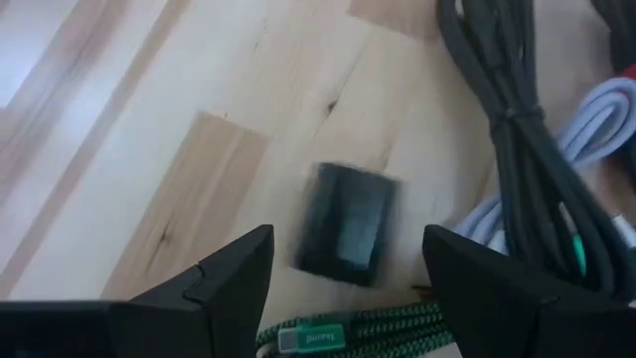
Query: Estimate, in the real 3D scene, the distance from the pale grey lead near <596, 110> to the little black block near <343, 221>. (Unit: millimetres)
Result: Just about 108 millimetres.
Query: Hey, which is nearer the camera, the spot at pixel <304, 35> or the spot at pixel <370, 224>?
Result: The spot at pixel <370, 224>, by the look of it.
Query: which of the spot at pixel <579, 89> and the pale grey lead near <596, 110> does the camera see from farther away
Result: The spot at pixel <579, 89> is the farther one.
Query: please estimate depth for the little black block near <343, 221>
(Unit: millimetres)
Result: The depth is 135 millimetres.
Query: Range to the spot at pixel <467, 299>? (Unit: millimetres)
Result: 81 millimetres.
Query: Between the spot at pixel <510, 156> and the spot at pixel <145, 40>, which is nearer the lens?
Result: The spot at pixel <510, 156> is nearer.
